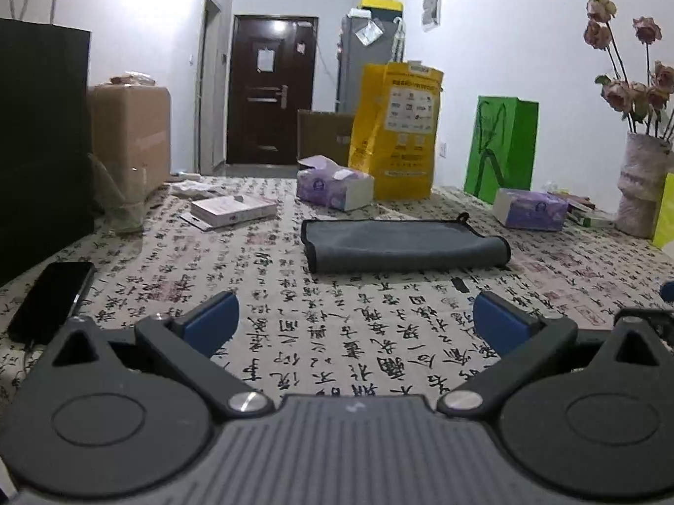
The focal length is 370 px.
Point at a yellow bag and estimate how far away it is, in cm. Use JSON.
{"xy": [396, 121], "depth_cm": 75.3}
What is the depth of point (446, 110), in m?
2.205
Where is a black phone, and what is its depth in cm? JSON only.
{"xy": [56, 294], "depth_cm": 28.6}
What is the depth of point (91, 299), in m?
0.311
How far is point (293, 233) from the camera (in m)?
0.569
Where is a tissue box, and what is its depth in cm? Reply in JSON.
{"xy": [335, 185], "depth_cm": 69.6}
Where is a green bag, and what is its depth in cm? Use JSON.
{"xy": [505, 123], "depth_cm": 81.2}
